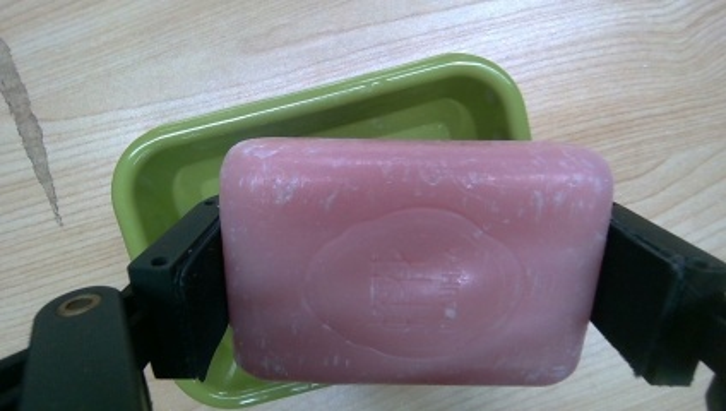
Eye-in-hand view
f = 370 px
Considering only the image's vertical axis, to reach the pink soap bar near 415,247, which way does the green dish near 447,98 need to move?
down

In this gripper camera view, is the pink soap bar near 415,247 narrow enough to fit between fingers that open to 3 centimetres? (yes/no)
no

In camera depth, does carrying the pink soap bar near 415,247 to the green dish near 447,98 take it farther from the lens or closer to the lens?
farther

